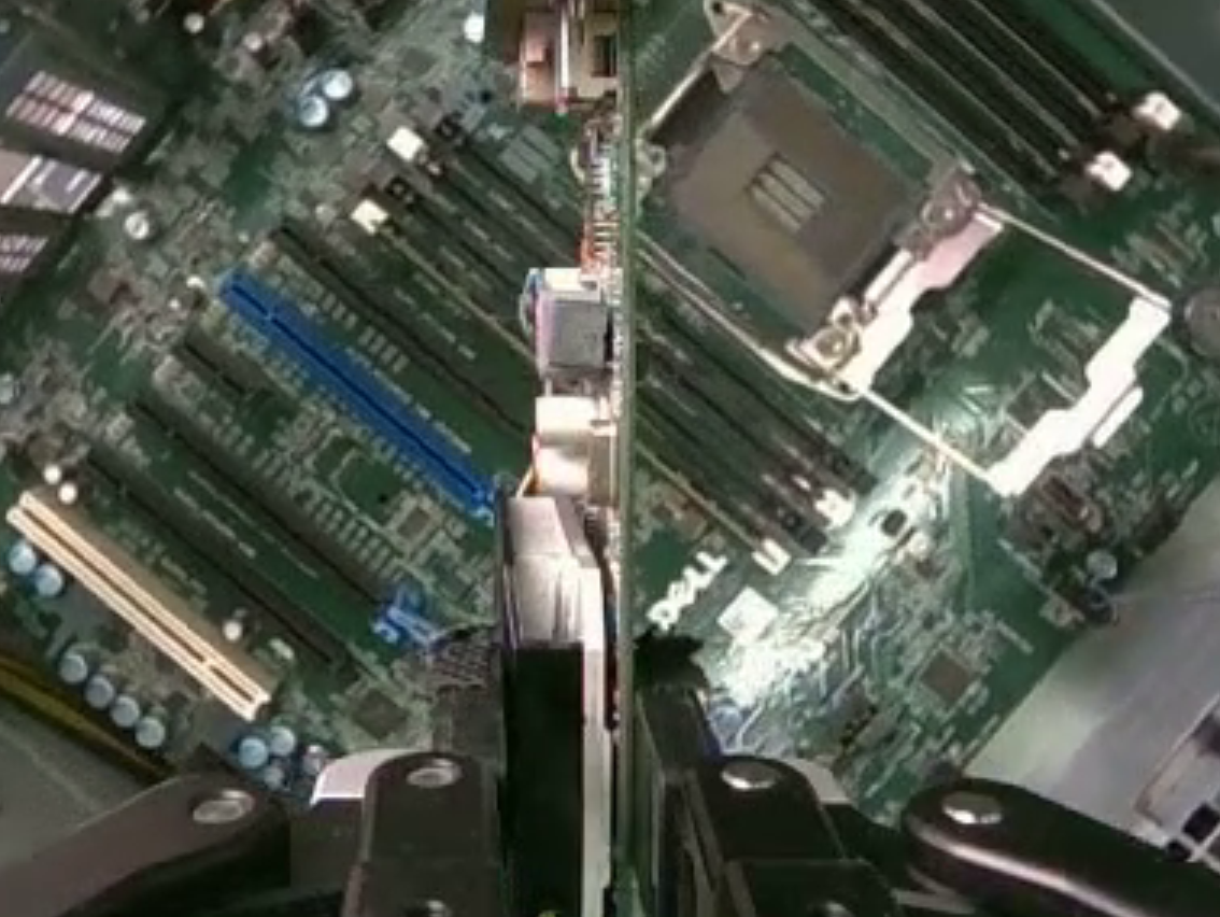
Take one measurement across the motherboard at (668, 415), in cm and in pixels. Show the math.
Real span ≈ 29.4 cm
Opposite edges: (189, 23), (1018, 701)
Apparent span = √((1018 − 189)² + (701 − 23)²) = 1071 px
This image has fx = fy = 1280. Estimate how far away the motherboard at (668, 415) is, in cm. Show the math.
Distance from the camera = focal length × real span ÷ apparent span = 1280 × 29.4 ÷ 1071 = 35.1 cm
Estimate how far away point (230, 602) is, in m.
0.350
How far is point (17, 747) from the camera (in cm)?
32.4
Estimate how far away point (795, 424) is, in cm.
34.7
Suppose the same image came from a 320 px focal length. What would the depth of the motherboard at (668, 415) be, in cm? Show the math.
Distance from the camera = focal length × real span ÷ apparent span = 320 × 29.4 ÷ 1071 = 8.8 cm
